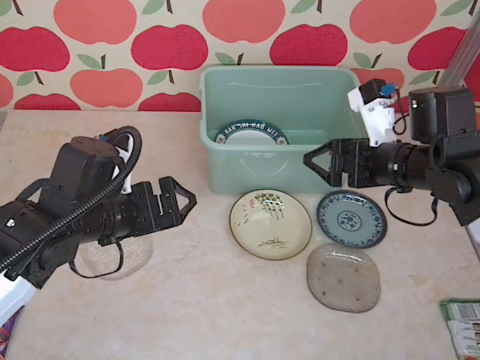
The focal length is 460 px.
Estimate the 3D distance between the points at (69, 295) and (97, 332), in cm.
9.7
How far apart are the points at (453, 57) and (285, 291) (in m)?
0.70
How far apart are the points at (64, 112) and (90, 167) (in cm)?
78.6
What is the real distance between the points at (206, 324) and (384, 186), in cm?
44.2
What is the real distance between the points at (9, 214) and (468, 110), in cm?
51.1
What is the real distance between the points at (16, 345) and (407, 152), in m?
0.74
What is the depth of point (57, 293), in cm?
92.3
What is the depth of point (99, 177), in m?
0.51
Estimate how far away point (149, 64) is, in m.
1.16
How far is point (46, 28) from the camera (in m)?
1.08
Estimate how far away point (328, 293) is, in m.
0.92
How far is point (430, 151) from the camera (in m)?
0.56
